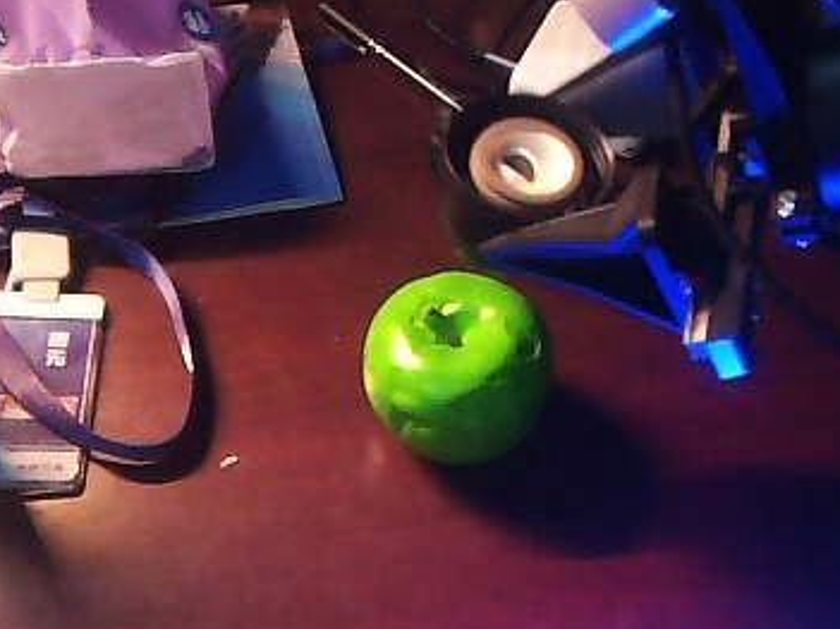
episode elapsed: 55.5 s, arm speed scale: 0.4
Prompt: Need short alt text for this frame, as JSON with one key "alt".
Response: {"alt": "Dark reddish-brown tabletop with a shiny green apple, a badge on a lanyard, and black equipment lit in blue"}

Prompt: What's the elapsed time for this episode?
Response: 55.5 s

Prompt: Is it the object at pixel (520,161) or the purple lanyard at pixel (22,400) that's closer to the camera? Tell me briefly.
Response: Looks like the object at pixel (520,161).

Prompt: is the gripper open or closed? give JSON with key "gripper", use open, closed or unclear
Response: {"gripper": "unclear"}

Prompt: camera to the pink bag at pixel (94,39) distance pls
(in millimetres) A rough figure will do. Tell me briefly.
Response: It's 489 mm away.

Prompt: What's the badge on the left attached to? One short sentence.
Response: The badge is attached to a purple-blue lanyard that loops on the table beside it.

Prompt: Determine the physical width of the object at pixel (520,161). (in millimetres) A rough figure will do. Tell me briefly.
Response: 62 mm or so.

